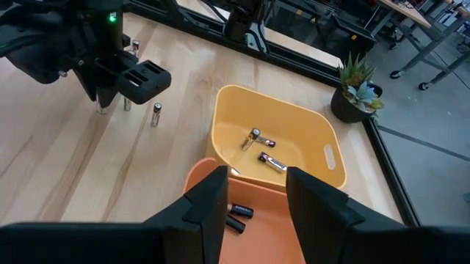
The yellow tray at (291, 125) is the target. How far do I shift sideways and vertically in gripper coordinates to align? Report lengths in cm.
8.4 cm right / 7.5 cm down
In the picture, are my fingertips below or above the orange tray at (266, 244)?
Above
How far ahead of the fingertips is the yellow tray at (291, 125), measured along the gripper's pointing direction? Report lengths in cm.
29.7 cm
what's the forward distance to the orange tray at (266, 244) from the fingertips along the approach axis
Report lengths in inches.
5.6 in
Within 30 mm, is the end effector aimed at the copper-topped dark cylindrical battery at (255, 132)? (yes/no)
No
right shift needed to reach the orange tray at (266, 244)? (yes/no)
Yes
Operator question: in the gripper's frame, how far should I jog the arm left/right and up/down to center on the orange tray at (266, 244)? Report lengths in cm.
2.9 cm right / 18.7 cm down
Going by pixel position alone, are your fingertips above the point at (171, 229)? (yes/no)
Yes
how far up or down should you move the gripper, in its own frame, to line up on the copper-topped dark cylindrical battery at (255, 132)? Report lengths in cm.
7.0 cm down
